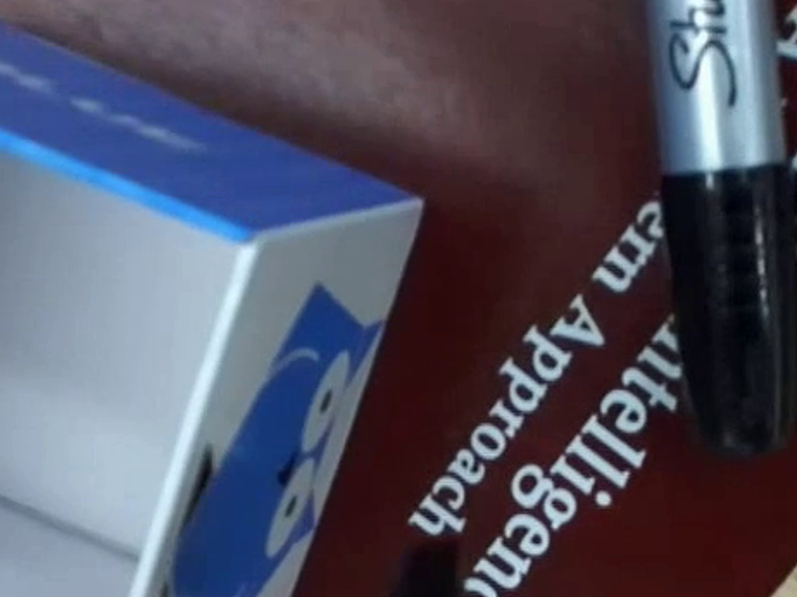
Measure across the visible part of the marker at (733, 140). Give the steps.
Physical span ≈ 2.0 cm
Endpoints: (660, 149), (783, 135)
Span in the image = √((783 − 660)² + (149 − 135)²) = 124 px
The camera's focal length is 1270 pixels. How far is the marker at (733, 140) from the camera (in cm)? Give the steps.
Distance from the camera = focal length × physical span ÷ span in the image = 1270 × 2.0 ÷ 124 = 20.5 cm
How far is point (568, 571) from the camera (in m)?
0.25
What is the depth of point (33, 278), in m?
0.24
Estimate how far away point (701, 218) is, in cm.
21.0
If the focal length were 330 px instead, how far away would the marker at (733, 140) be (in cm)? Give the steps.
Distance from the camera = focal length × physical span ÷ span in the image = 330 × 2.0 ÷ 124 = 5.3 cm
